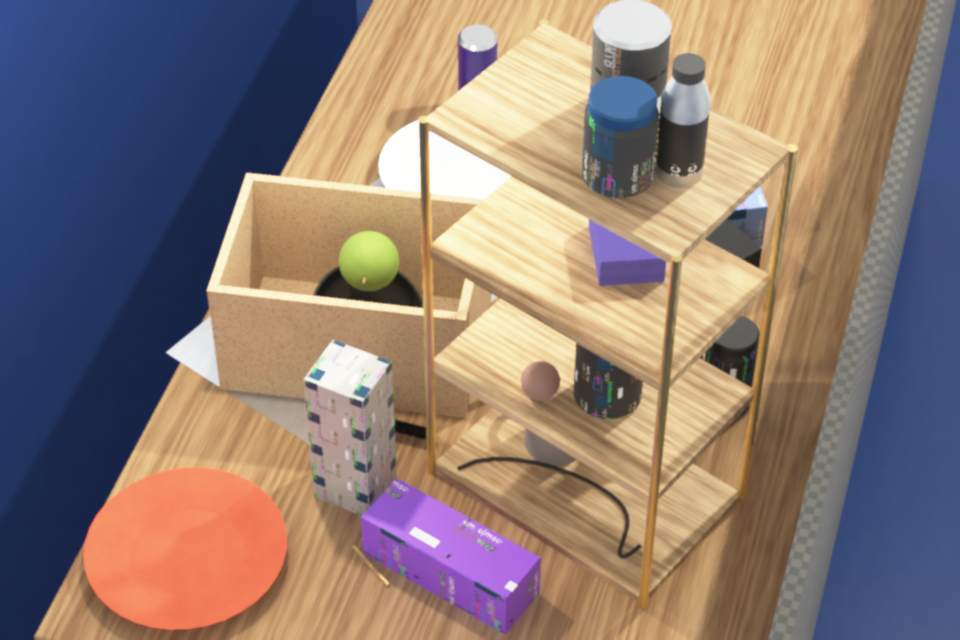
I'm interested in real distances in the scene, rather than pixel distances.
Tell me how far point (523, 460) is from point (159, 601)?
44.7cm

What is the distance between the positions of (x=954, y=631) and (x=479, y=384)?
1299 millimetres

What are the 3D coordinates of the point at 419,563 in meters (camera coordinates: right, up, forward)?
(-0.066, -0.267, 2.336)

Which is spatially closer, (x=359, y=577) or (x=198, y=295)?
(x=359, y=577)

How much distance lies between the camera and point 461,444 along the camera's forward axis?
2.493 meters

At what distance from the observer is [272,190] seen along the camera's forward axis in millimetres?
2577

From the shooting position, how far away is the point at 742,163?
204.1 centimetres

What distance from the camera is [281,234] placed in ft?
8.628

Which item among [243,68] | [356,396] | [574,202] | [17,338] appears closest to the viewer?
[574,202]

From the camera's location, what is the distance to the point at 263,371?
253.0 cm

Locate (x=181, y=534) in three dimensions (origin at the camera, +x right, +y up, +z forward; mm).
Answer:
(-338, -243, 2411)

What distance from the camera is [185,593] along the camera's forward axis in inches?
92.74

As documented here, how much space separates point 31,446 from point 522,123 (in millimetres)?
1209

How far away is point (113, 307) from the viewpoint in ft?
10.511

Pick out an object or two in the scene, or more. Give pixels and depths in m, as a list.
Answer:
- box (350, 427): 2.325 m

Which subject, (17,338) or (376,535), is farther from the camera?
(17,338)

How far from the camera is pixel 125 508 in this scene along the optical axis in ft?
7.947

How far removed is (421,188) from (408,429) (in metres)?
0.434
